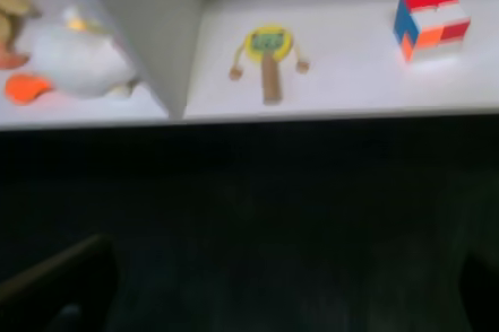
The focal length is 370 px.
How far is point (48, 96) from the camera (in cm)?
39.5
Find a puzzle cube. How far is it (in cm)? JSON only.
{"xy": [432, 19], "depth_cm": 33.9}
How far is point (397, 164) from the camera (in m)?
0.421
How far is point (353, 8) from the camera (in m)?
0.420
